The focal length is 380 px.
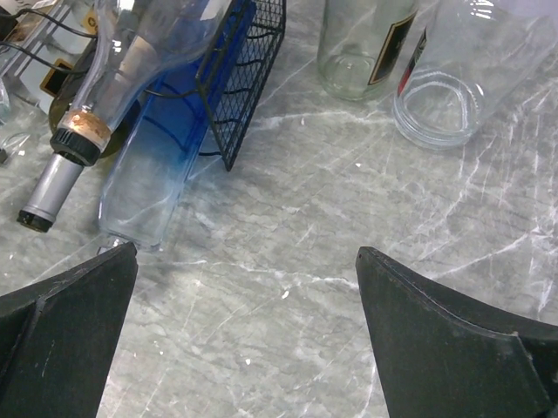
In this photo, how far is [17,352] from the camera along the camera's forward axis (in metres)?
0.075

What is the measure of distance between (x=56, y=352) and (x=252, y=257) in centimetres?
27.9

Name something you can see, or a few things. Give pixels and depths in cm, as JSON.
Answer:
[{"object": "rack", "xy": [248, 52], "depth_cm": 43.9}]

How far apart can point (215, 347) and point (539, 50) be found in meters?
0.357

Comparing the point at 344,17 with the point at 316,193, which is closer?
the point at 344,17

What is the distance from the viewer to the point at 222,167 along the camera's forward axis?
399mm

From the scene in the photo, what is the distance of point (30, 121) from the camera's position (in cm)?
41.8

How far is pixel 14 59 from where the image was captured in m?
0.338

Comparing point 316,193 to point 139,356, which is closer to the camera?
point 139,356

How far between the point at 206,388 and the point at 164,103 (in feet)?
0.843

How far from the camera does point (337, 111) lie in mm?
421

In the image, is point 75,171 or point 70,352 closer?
point 70,352

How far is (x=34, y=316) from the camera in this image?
0.265 ft

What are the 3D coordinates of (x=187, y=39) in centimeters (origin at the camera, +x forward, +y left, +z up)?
(26.4, 6.5, 12.0)

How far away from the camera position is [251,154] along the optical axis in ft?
1.323

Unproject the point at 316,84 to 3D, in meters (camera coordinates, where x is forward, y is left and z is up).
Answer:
(0.433, -0.042, 0.143)

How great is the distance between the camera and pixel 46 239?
37.2cm

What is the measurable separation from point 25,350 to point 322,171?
1.118 feet
